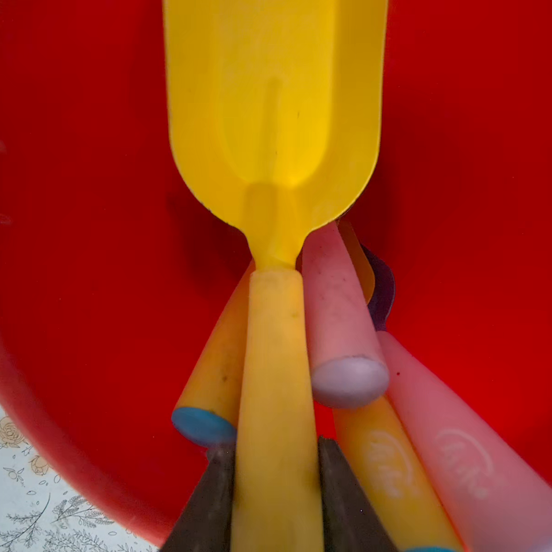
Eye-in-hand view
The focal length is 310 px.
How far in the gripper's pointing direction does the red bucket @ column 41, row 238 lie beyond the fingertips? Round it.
3 centimetres.
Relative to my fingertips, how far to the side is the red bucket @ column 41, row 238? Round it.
Left 7 centimetres.
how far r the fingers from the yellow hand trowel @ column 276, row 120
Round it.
10 centimetres.
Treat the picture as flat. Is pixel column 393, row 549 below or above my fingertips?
Below.
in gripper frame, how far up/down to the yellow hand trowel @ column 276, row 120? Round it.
Up 8 centimetres.
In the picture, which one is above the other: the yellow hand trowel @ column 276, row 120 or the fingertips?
The yellow hand trowel @ column 276, row 120.
